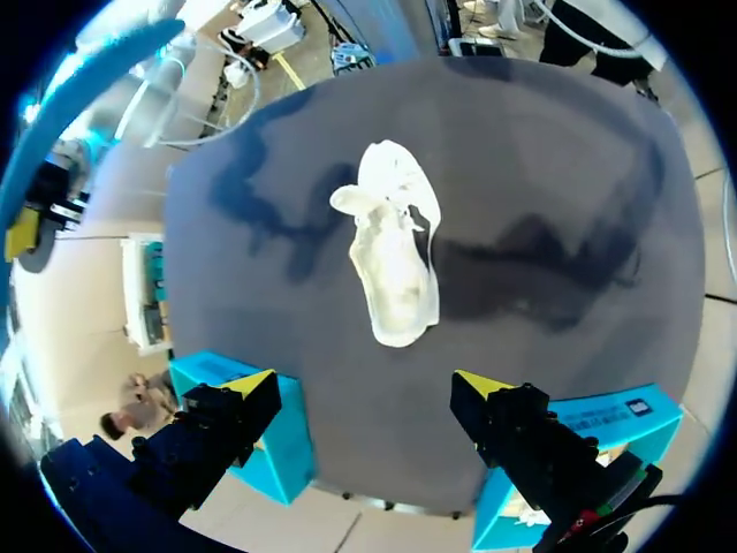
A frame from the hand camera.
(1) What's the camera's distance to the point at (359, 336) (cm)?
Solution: 40.7 centimetres.
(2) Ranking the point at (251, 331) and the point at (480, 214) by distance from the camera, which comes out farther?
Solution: The point at (251, 331).
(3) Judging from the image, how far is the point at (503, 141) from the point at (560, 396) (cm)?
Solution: 43.3 centimetres.
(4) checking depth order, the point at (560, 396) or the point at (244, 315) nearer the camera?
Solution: The point at (560, 396).
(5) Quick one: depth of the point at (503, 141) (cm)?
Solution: 29.3 centimetres.
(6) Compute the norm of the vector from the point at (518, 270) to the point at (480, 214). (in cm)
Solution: 9.9 centimetres.
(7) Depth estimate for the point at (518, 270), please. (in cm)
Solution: 30.7 centimetres.
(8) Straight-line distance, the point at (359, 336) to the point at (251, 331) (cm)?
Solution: 27.0 centimetres.
